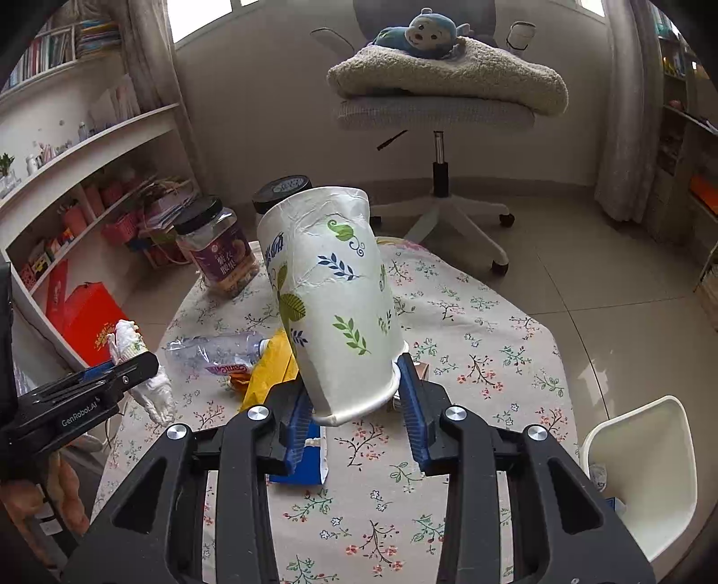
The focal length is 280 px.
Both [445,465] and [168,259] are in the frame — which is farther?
[168,259]

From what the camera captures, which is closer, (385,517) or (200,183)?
(385,517)

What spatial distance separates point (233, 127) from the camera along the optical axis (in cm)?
103.1

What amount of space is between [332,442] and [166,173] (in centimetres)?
149.2

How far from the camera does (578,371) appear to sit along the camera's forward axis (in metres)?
0.491

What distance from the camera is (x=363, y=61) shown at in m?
0.451

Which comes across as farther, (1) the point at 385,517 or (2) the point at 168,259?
(2) the point at 168,259

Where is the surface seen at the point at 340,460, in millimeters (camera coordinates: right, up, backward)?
(-19, -168, -243)

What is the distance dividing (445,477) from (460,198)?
0.854 m

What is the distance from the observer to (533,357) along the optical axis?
0.932ft

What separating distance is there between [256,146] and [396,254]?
1052 millimetres

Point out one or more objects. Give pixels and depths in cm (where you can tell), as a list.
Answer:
- white bin [646, 462]
- office chair [440, 112]: 46.3 cm
- dented paper cup [333, 291]: 9.5 cm
- flat blue packet [310, 458]: 23.0 cm

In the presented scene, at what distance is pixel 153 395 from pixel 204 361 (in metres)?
0.170

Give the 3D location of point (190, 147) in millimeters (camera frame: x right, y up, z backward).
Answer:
(-805, 696, -997)

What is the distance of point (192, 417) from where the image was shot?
0.293 metres

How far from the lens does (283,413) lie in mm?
82

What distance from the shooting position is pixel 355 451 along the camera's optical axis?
24.9cm

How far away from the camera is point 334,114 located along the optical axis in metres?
0.553
